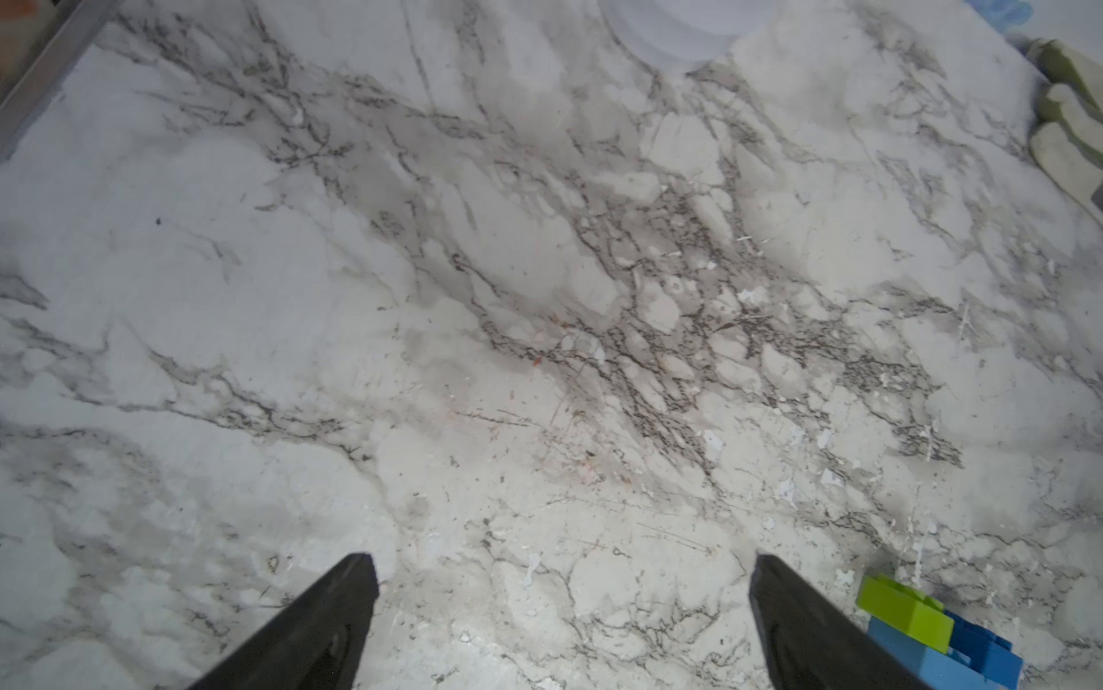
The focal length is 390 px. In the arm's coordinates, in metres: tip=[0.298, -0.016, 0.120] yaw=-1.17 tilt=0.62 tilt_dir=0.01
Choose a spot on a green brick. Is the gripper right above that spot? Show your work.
Green brick: pixel (900, 610)
Spot straight below the gripper: (501, 476)
Offset right in the picture ≈ 0.227 m
Offset up in the picture ≈ -0.077 m
Picture right, in the arm's axes = (cos(yaw), sin(yaw)) = (cos(-1.17), sin(-1.17)) = (0.390, -0.921)
Picture up, in the arm's axes = (-sin(yaw), cos(yaw)) = (0.921, 0.390)
Move = offset right × picture right + offset up × picture up = 0.227 × (0.390, -0.921) + (-0.077) × (0.921, 0.390) = (0.018, -0.239) m
New position = tip + move = (0.298, -0.016) + (0.018, -0.239) = (0.316, -0.255) m
Distance to move = √(0.018² + (-0.239)²) = 0.240 m
Lined up (within 0.02 m)? 0.240 ≥ 0.02, so no
